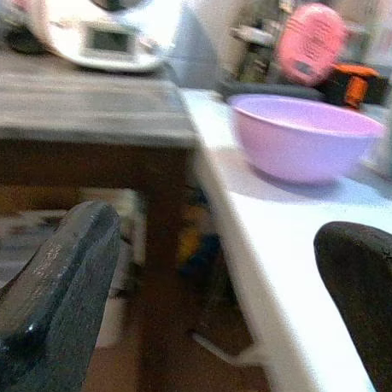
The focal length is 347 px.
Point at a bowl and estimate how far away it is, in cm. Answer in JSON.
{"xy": [301, 136], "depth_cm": 27.5}
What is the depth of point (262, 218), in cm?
29.1
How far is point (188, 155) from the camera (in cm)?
46.8
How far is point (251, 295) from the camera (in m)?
0.232
